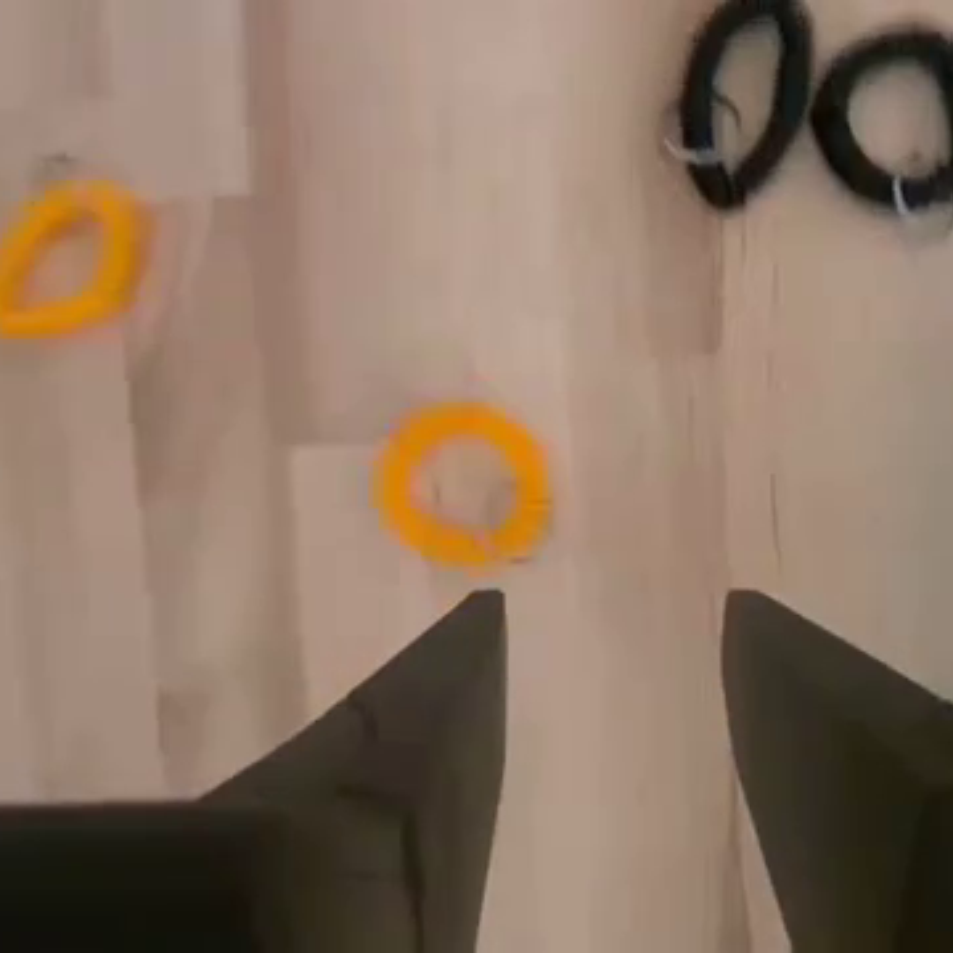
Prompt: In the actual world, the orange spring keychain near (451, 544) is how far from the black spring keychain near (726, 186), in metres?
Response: about 0.132 metres

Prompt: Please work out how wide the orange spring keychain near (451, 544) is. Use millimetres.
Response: about 53 millimetres

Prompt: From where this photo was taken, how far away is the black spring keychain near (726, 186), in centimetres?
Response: about 24.5 centimetres

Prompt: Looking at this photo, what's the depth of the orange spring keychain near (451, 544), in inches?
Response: about 10.4 inches

